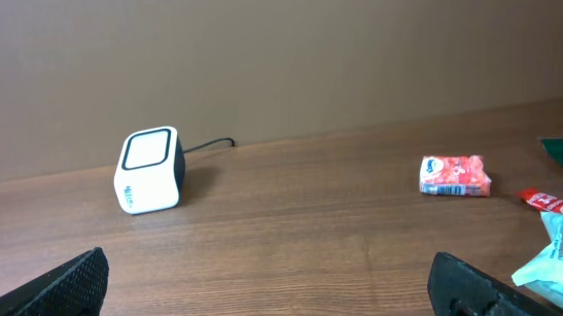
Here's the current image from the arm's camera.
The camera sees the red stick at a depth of 34.4 centimetres.
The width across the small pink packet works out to 4.8 centimetres.
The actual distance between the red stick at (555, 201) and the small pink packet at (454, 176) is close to 9.5 centimetres.
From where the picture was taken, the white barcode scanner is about 47.2 centimetres away.
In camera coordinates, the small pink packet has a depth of 39.0 centimetres.
